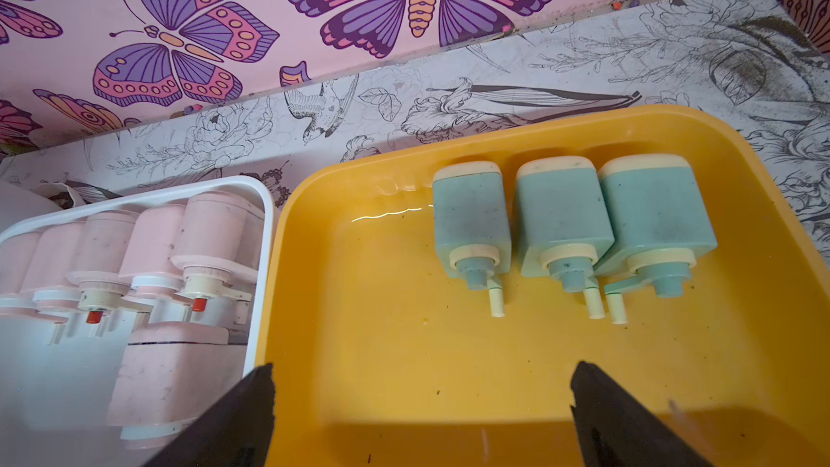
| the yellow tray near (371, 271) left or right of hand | Left |
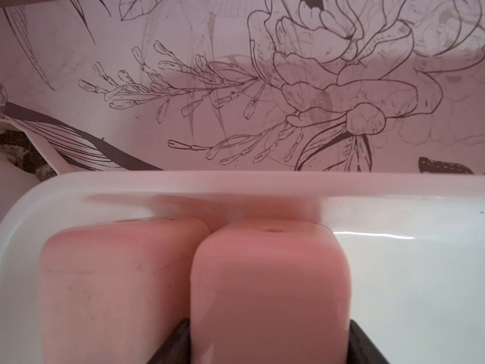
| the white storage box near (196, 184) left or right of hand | Left |
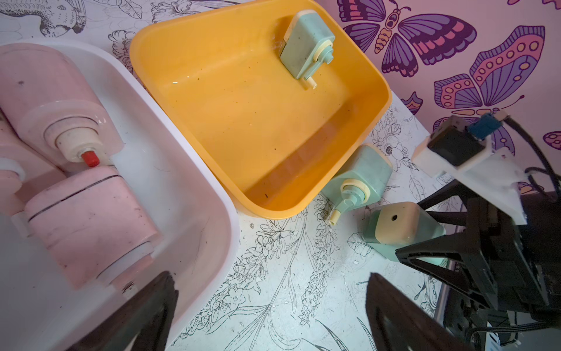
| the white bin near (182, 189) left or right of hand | Left |
